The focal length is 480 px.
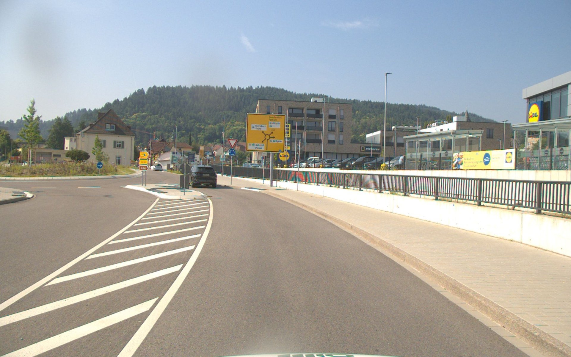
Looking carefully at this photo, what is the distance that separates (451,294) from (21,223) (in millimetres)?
12560

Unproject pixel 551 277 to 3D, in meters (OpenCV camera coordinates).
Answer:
(3.75, 1.39, 6.90)

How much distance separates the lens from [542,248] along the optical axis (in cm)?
974

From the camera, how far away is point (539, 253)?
9058 mm

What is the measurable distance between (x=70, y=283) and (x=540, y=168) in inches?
1067

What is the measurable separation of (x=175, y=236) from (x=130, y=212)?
676cm

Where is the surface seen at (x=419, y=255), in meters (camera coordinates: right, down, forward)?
(2.31, 1.37, 8.61)

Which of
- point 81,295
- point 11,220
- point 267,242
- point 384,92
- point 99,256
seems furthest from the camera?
point 384,92

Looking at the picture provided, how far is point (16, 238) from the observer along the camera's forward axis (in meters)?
10.9

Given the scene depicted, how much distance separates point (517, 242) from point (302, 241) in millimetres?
4808

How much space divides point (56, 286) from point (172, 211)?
39.2ft

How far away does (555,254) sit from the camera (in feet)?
29.5

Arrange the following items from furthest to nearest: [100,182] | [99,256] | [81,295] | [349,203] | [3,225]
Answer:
[100,182] → [349,203] → [3,225] → [99,256] → [81,295]

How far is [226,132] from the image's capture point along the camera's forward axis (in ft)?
131

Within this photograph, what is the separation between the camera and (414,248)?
9.46 m

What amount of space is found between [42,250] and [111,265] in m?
2.28

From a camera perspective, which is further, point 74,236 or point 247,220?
point 247,220

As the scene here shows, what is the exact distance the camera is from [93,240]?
34.9ft

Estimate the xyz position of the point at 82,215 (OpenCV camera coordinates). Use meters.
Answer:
(-7.07, 1.30, 16.32)

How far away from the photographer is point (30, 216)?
634 inches

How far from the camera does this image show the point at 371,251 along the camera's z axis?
9.69 meters

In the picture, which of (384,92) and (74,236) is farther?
(384,92)

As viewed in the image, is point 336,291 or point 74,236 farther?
point 74,236
